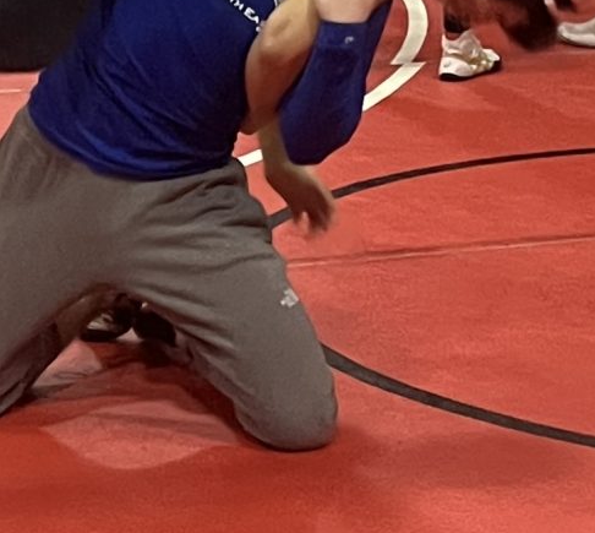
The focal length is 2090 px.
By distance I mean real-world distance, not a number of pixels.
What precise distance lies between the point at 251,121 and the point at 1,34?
434 mm

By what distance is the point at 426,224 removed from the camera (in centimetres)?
453

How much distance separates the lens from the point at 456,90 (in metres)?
5.74

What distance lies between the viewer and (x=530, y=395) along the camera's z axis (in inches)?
142

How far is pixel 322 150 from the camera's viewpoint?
124 inches

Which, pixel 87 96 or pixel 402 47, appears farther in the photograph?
pixel 402 47

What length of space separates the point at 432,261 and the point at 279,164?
3.38 ft

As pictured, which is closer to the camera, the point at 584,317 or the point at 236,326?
the point at 236,326

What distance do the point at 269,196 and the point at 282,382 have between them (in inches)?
57.5

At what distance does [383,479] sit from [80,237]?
0.61 m

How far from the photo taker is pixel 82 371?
3.66 m

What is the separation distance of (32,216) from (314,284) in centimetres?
92

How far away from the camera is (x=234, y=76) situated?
3.23 metres

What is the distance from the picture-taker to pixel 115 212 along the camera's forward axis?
3294 mm

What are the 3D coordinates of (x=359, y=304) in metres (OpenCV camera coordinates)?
(0.12, 0.07, 4.02)

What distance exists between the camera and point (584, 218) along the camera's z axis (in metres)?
4.60

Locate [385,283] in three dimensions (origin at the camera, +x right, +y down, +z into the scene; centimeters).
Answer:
(17, 3, 413)

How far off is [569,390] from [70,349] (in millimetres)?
887

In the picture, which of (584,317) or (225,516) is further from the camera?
(584,317)

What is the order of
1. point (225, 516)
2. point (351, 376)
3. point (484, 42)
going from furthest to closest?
point (484, 42), point (351, 376), point (225, 516)

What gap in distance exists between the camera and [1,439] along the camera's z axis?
3.33 m

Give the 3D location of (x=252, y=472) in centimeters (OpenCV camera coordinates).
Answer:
(-7, 32, 325)

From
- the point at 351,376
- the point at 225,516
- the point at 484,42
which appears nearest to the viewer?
the point at 225,516
